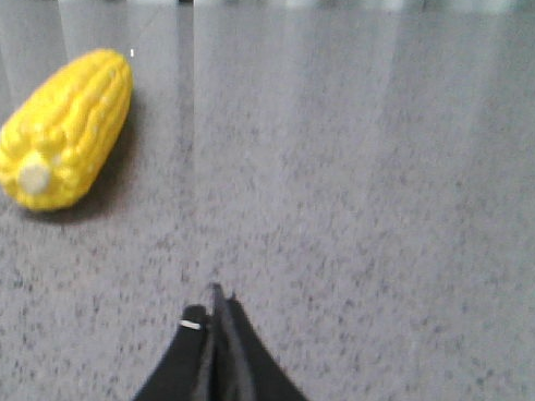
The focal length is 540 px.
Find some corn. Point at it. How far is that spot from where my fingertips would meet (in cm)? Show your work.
Where the fingertips would meet: pixel (219, 345), depth ≈ 11.7 cm
Corn: pixel (55, 144), depth ≈ 24.1 cm
Ahead = object depth - fingertip depth = 24.1 - 11.7 = 12.4 cm
Right of the fingertips ≈ -7.0 cm
Down from the fingertips ≈ -5.6 cm
Straight-line distance = √(ahead² + right² + down²) = √(12.4² + (-7.0)² + (-5.6)²) = 15.3 cm
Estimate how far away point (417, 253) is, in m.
0.24
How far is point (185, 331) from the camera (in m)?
0.10
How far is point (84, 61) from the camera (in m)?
0.33
